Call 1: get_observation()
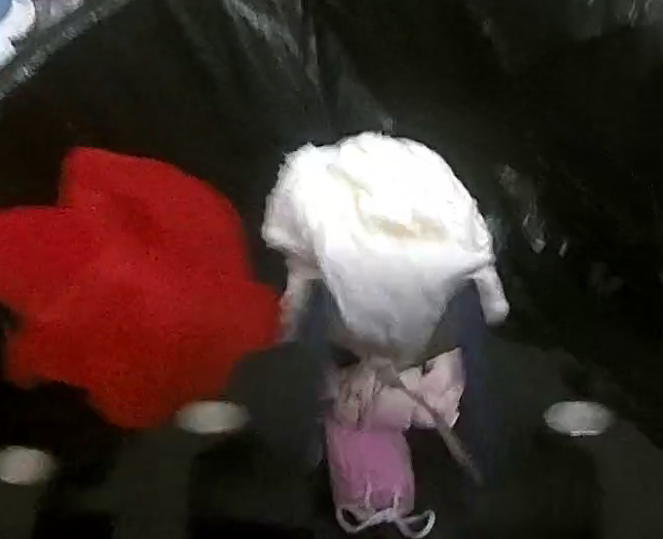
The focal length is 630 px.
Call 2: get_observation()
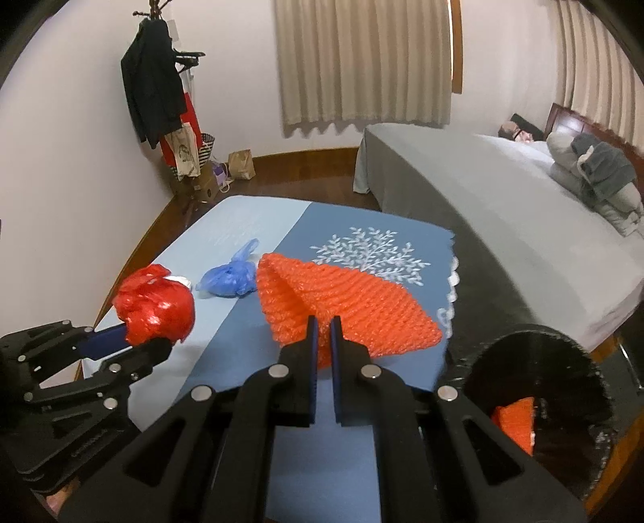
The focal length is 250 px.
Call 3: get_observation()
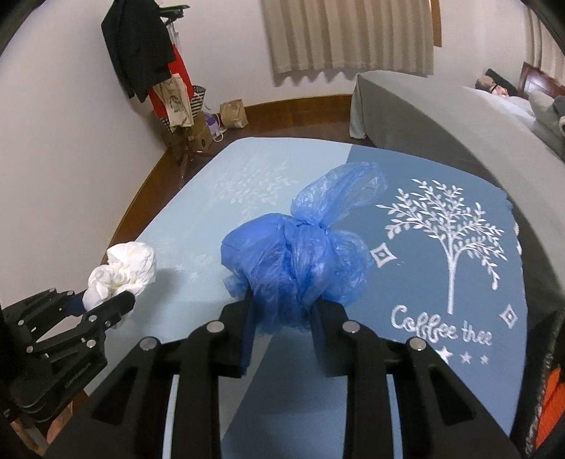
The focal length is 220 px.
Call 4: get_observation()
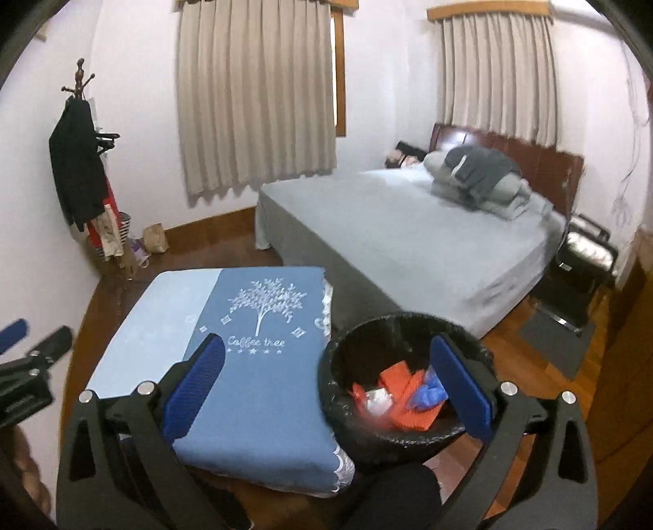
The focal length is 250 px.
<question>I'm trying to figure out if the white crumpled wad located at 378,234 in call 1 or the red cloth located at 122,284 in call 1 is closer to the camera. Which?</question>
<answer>The white crumpled wad</answer>
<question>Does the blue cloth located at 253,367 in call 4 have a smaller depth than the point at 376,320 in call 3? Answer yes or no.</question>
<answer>No</answer>
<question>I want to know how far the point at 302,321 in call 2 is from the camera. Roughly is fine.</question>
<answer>About 133 mm</answer>
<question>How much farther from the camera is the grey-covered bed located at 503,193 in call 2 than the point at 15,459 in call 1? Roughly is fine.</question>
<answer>644 mm</answer>
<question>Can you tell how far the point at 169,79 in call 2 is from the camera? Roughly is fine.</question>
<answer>About 757 mm</answer>
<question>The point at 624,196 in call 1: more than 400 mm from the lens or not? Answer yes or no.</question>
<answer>No</answer>
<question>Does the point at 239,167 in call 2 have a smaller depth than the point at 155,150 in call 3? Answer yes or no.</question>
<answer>No</answer>
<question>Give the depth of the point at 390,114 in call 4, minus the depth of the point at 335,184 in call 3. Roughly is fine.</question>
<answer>2526 mm</answer>
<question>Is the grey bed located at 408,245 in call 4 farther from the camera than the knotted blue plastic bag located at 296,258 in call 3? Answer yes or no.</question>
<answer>Yes</answer>
